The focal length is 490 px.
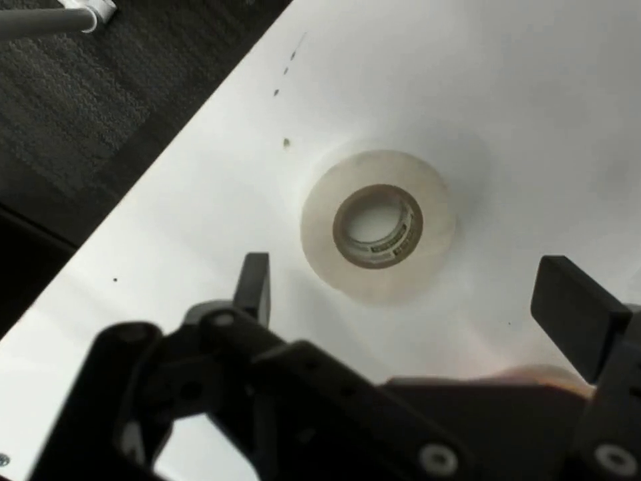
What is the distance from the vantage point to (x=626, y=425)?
0.075 meters

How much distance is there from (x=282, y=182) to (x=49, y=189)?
953mm

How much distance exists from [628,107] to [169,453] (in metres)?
0.237

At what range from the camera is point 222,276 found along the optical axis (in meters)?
0.192

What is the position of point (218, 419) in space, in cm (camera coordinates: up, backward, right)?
(-4.1, -11.3, -2.4)

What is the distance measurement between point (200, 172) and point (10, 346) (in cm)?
10.9

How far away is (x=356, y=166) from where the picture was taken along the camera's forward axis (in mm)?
180

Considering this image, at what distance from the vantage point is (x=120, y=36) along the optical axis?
87.4 cm

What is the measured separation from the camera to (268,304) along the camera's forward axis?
0.479ft

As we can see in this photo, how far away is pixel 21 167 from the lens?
0.948 meters

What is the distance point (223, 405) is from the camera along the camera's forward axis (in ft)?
0.378

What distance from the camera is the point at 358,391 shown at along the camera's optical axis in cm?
8.4

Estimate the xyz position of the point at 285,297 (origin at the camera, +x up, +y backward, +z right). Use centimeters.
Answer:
(-2.3, -19.7, -1.4)

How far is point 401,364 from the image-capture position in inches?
8.44

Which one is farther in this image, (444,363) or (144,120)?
(144,120)

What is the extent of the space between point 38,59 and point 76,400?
3.226 feet

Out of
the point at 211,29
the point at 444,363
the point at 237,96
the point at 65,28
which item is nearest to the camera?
the point at 237,96

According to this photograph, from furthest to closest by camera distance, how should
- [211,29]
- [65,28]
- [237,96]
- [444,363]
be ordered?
[211,29]
[65,28]
[444,363]
[237,96]

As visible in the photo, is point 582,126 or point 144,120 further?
point 144,120

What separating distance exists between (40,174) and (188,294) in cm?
92.4

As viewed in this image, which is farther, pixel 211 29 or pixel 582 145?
pixel 211 29

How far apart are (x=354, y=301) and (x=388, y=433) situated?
12.9 cm

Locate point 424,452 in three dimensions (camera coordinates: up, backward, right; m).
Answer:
(-0.030, -0.069, 0.015)
